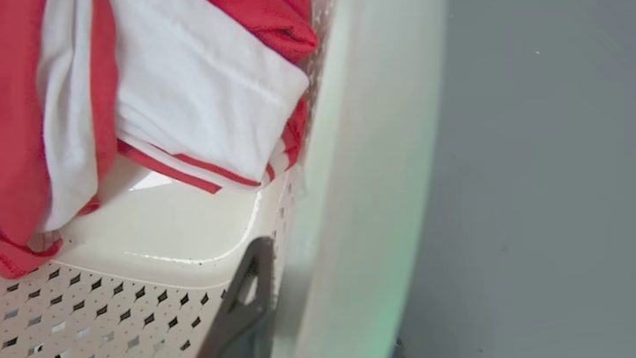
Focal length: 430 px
Input: Tell me the distance from the viewpoint to the spot at (10, 41).
(a) 157 millimetres
(b) 100 millimetres
Output: (a) 157 millimetres
Input: What's the spatial distance between the spot at (2, 235) and the spot at (22, 52)?
(a) 101 millimetres
(b) 26 millimetres
(c) 51 millimetres
Output: (a) 101 millimetres
Input: What's the depth to the spot at (75, 246)?
(a) 117 millimetres
(b) 479 millimetres
(c) 237 millimetres
Output: (c) 237 millimetres
Input: What is the direct line distance between the spot at (10, 41) and the spot at (75, 156)?
(a) 27 millimetres
(b) 49 millimetres
(c) 89 millimetres
(d) 161 millimetres
Output: (b) 49 millimetres
Input: Taking depth into account, what's the distance between the spot at (71, 50) and the spot at (52, 66)?
Output: 10 millimetres.
Input: How far away from the viewer does the spot at (22, 52) sit?
(a) 157 millimetres
(b) 64 millimetres
(c) 246 millimetres
(d) 100 millimetres
Output: (a) 157 millimetres
